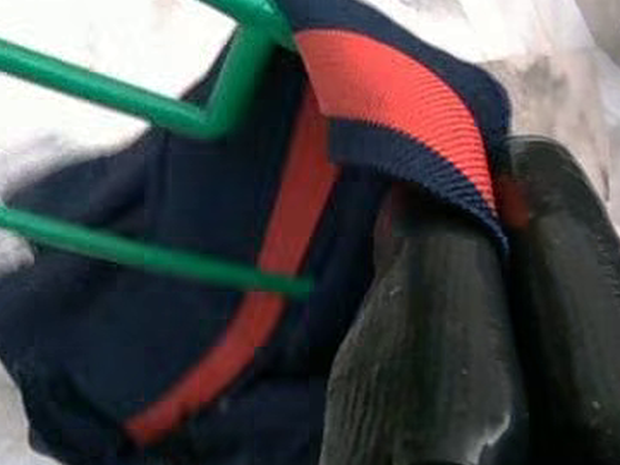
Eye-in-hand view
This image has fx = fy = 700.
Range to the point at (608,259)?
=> approximately 0.06m
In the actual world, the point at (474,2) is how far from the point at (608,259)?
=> approximately 1.25m
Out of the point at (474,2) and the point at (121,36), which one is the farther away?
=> the point at (474,2)
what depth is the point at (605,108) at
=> approximately 1.25m
